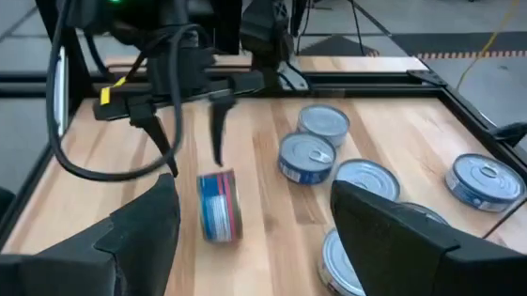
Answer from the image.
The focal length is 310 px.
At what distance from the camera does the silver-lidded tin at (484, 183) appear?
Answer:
42.2 cm.
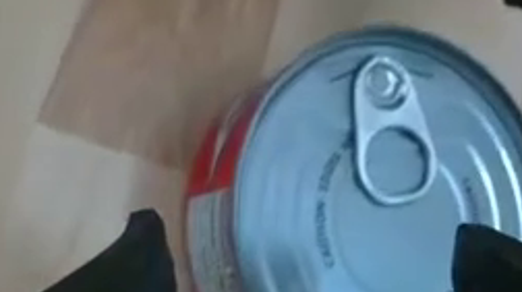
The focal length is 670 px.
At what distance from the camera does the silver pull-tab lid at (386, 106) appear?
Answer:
14.4 cm.
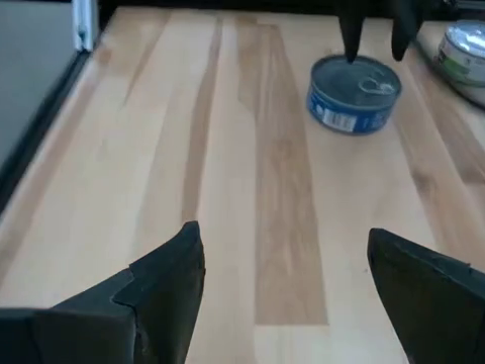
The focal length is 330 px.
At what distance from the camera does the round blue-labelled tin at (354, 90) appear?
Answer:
30.0 cm.
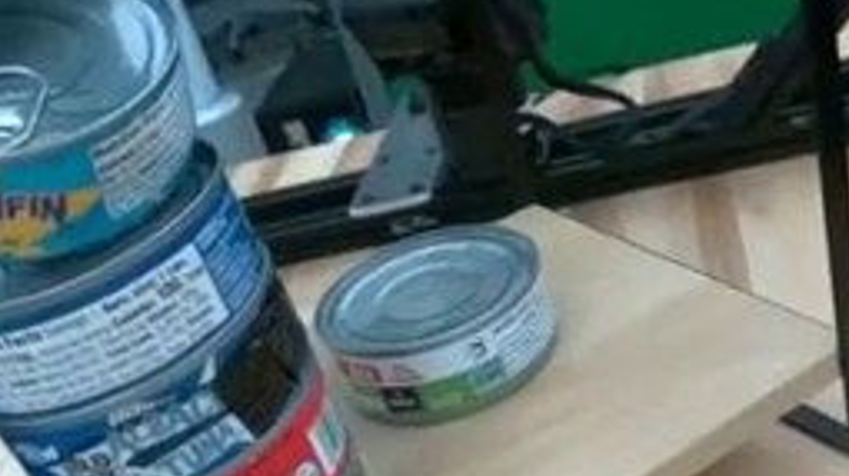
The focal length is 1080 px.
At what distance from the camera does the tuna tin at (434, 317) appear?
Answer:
37.6 cm.
